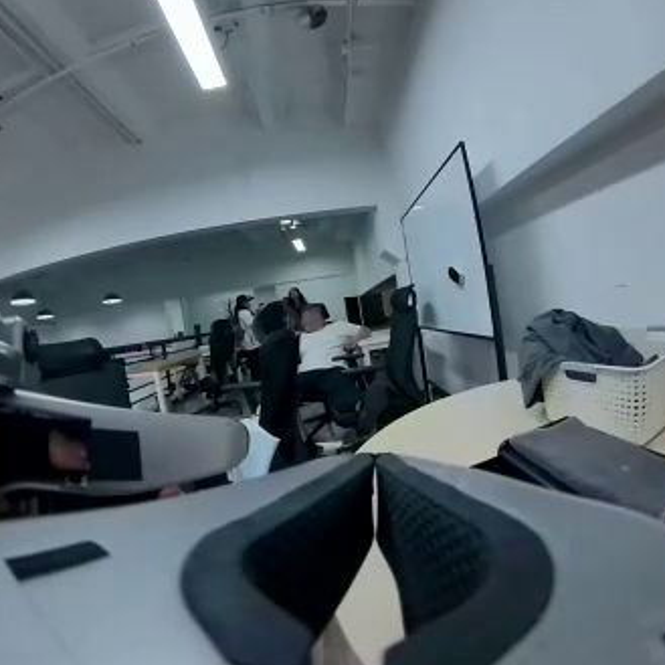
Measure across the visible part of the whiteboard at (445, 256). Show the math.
True size ≈ 86.2 cm
Endpoints: (433, 179), (458, 333)
Size in pixels = √((458 - 433)² + (333 - 179)²) = 156 px
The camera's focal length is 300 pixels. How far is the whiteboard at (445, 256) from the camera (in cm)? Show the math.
Distance from the camera = focal length · true size / size in pixels = 300 · 86.2 / 156 = 165.8 cm
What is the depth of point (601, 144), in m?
0.792
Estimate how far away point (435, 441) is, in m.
0.604
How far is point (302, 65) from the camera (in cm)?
224.4
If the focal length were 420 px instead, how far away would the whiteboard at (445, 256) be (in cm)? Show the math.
Distance from the camera = focal length · true size / size in pixels = 420 · 86.2 / 156 = 232.1 cm
